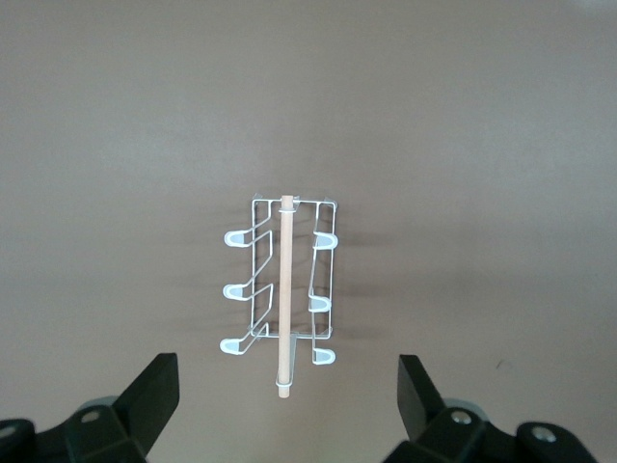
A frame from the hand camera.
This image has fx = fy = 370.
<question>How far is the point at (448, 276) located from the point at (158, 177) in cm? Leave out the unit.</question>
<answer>50.0</answer>
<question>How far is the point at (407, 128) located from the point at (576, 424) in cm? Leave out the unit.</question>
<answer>59.4</answer>
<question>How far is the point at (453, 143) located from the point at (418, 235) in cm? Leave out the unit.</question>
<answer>15.6</answer>
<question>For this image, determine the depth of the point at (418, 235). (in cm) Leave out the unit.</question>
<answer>60.8</answer>
